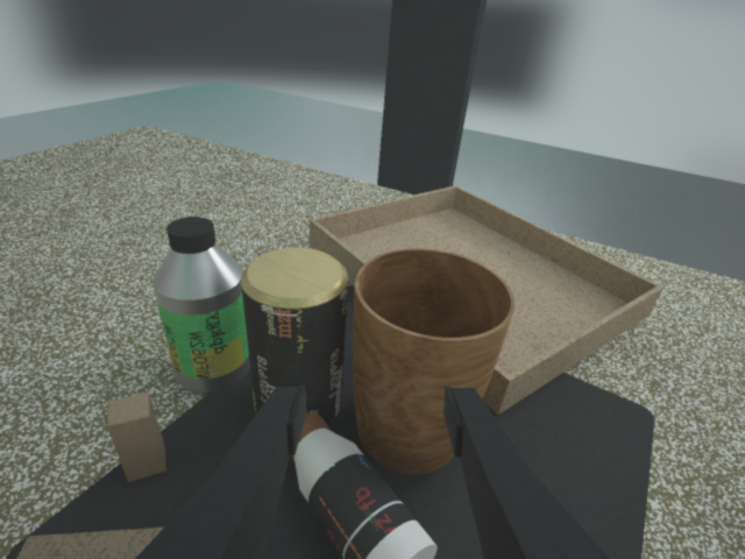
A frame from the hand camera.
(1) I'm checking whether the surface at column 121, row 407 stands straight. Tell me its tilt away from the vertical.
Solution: About 90°
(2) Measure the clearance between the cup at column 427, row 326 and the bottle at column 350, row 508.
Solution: About 1.3 centimetres
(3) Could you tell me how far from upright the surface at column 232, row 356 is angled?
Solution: About 0°
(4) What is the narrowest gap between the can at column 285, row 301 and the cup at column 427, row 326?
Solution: About 0.6 centimetres
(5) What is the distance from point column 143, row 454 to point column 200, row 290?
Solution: About 10.7 centimetres
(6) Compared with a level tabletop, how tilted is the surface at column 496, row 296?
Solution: About 90°
